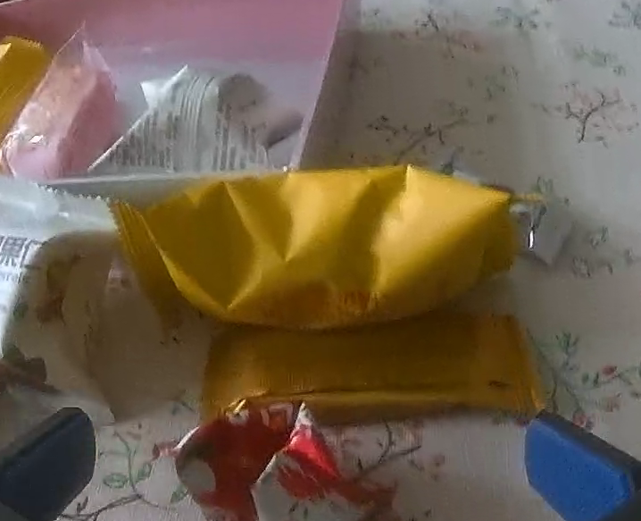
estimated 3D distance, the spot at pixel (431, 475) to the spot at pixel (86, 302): 12.7 cm
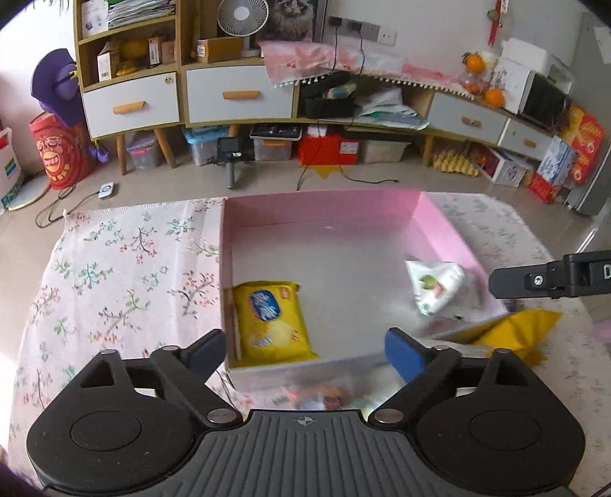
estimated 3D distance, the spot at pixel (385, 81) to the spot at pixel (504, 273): 108.0 cm
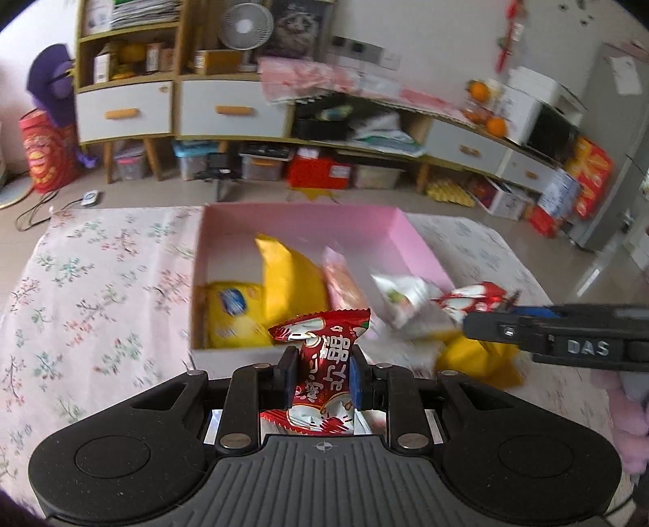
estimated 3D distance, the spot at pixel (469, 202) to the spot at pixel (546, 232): 59.5 cm
